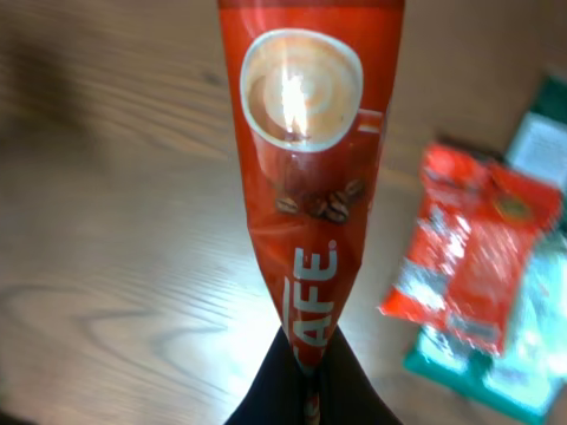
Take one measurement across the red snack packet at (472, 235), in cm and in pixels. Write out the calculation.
Actual span ≈ 15.4 cm
Opposite edges: (439, 328), (498, 165)
Span in the image = sqrt((498 - 439)^2 + (328 - 165)^2) = 173 px
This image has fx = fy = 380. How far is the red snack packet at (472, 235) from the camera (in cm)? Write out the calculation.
Depth = focal length * actual span / span in the image = 380 * 15.4 / 173 = 33.8 cm
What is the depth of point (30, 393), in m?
0.48
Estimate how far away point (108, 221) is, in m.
0.42
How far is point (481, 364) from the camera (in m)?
0.36
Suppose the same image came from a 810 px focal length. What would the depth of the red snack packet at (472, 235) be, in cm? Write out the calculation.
Depth = focal length * actual span / span in the image = 810 * 15.4 / 173 = 72.1 cm
